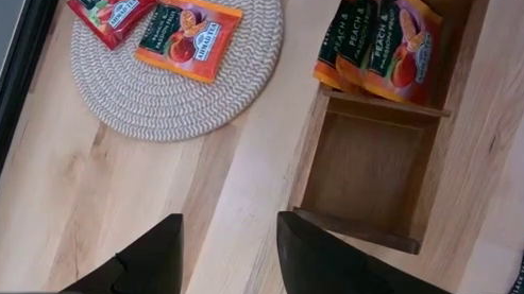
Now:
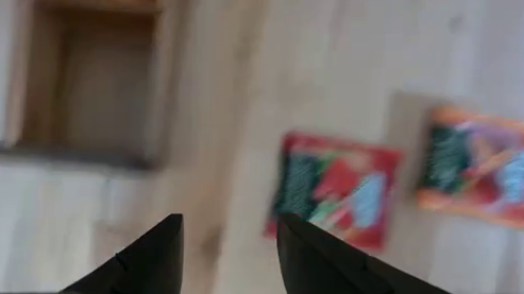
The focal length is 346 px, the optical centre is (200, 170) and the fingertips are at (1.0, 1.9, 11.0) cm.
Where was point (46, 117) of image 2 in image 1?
[319, 187]
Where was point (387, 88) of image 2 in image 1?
out of view
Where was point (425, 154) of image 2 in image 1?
out of view
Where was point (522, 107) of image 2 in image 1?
out of view
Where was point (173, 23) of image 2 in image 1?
[449, 125]
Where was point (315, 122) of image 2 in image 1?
out of view
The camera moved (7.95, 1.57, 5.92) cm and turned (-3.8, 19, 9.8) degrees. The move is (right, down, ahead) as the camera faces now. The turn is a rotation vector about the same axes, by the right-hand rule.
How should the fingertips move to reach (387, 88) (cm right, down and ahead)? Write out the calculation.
Match in image 1: out of view, so can't triangulate
Depth: about 21.6 cm
Right of the camera = (x - centre x) * depth / focal length = (387 - 200) * 21.6 / 346 = 11.7 cm
Down from the camera = (y - centre y) * depth / focal length = (88 - 170) * 21.6 / 346 = -5.1 cm
Offset = (right, down, depth) - fingertips = (11.7, -5.1, 21.6) - (1.0, 1.9, 11.0) = (10.7, -7.0, 10.6) cm
Is that point where the fingertips would close? no
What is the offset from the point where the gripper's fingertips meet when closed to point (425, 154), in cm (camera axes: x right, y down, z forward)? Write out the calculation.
Match in image 1: out of view, so can't triangulate
Depth: about 21.6 cm
Right of the camera: about 14.2 cm
Down from the camera: about -1.0 cm
Offset = (right, down, depth) - fingertips = (14.2, -1.0, 21.6) - (1.0, 1.9, 11.0) = (13.2, -2.9, 10.6) cm
Is that point where the fingertips would close? no
